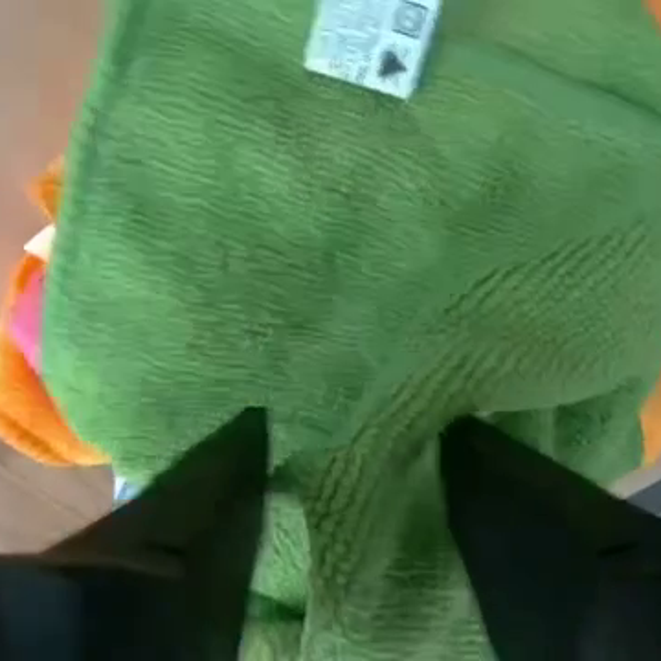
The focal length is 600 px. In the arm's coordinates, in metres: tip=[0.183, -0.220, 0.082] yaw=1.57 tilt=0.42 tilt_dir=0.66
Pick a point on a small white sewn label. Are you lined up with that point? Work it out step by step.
Small white sewn label: at (369, 39)
Spot straight below the gripper: (361, 439)
Error right in the image ~ 0.015 m
Error up in the image ~ 0.057 m
Image right, in the arm's axes = (cos(yaw), sin(yaw)) = (cos(1.57), sin(1.57)) = (0.001, 1.000)
Image up, in the arm's axes = (-sin(yaw), cos(yaw)) = (-1.000, 0.001)
Move = error right * image right + error up * image up = 0.015 * (0.001, 1.000) + 0.057 * (-1.000, 0.001) = (-0.057, 0.015) m
Goal = tip + move = (0.183, -0.220) + (-0.057, 0.015) = (0.126, -0.205) m
Length of the move = sqrt((-0.057)**2 + 0.015**2) = 0.059 m
Lined up (within 0.02 m)? 0.059 >= 0.02, so no
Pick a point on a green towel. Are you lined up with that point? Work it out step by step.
Green towel: at (362, 259)
Spot straight below the gripper: (361, 439)
Error right in the image ~ 0.008 m
Error up in the image ~ 0.023 m
Image right, in the arm's axes = (cos(yaw), sin(yaw)) = (cos(1.57), sin(1.57)) = (0.001, 1.000)
Image up, in the arm's axes = (-sin(yaw), cos(yaw)) = (-1.000, 0.001)
Move = error right * image right + error up * image up = 0.008 * (0.001, 1.000) + 0.023 * (-1.000, 0.001) = (-0.023, 0.008) m
Goal = tip + move = (0.183, -0.220) + (-0.023, 0.008) = (0.160, -0.212) m
Length of the move = sqrt((-0.023)**2 + 0.008**2) = 0.024 m
Lined up (within 0.02 m)? 0.024 >= 0.02, so no
